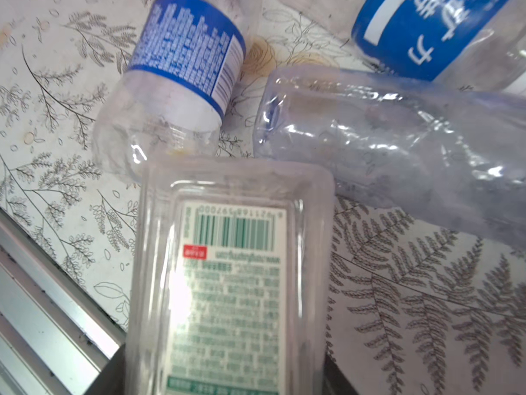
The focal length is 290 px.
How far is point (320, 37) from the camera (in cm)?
18.9
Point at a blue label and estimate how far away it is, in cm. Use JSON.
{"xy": [192, 45], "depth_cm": 14.0}
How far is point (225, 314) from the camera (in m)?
0.071
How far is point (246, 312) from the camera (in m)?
0.070
